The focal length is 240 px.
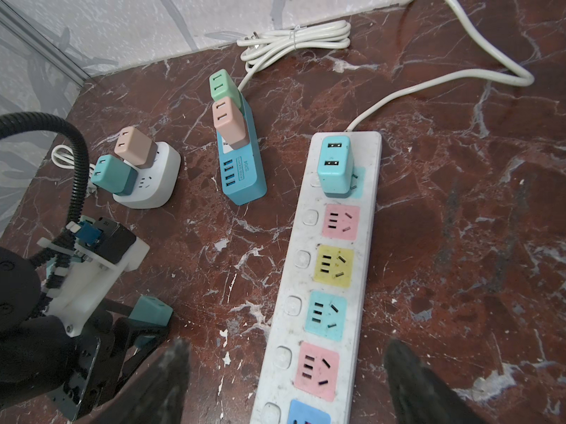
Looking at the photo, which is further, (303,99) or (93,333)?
(303,99)

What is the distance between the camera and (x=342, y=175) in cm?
20.9

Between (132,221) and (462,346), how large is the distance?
1.460 ft

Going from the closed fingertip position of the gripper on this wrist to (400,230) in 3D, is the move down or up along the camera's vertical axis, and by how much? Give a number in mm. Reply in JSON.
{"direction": "up", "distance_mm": 33}

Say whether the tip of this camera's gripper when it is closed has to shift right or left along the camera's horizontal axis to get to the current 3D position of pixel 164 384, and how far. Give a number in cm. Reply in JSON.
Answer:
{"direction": "left", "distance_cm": 3.6}

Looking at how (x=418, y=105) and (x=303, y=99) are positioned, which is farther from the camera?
(x=303, y=99)

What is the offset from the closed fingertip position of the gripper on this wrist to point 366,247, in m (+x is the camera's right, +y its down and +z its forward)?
(0.079, -0.020, 0.130)

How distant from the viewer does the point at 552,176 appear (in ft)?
0.723

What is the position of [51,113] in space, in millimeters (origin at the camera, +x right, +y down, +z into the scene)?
(-617, -247, 641)

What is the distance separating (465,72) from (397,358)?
0.288 meters

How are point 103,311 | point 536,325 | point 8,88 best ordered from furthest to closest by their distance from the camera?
point 8,88 > point 103,311 > point 536,325

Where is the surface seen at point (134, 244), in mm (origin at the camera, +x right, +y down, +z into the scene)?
(-146, 30, 236)

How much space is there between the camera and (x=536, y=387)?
0.177m

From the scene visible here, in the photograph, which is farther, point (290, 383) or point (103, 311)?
point (103, 311)

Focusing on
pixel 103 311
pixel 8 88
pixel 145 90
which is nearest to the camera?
pixel 103 311

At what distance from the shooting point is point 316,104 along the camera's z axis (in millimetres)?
345

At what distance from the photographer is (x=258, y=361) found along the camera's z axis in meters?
0.249

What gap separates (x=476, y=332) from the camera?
200 mm

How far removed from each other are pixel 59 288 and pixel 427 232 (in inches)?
13.26

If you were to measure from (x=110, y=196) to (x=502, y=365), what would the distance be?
1.827ft

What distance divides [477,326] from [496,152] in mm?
162

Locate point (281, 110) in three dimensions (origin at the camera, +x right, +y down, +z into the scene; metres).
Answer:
(-0.003, -0.145, 0.365)

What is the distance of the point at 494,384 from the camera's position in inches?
7.29

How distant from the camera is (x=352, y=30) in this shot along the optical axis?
373 millimetres

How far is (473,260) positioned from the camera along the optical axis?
218 millimetres

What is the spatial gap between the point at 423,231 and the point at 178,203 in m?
0.328

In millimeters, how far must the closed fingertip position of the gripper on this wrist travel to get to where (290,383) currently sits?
141
